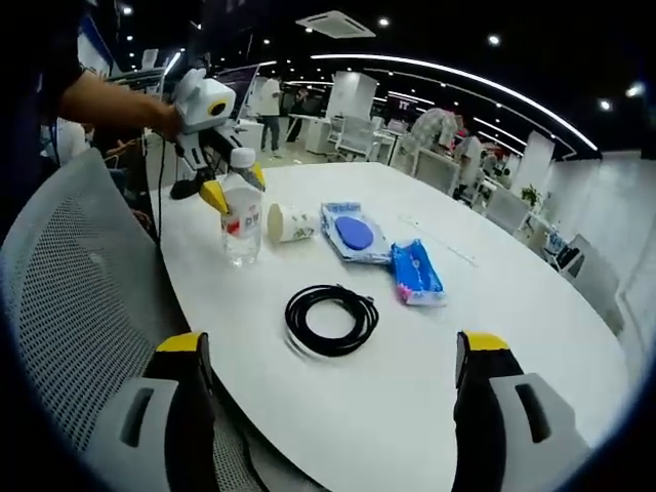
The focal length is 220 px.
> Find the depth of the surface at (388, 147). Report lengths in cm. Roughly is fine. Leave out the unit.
379
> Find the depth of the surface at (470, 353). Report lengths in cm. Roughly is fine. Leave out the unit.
7
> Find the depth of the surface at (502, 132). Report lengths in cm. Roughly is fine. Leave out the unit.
399
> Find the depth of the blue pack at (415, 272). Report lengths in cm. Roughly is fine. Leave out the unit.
37
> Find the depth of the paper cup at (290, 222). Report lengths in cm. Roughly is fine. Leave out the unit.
36
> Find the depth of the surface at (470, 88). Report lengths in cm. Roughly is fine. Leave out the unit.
337
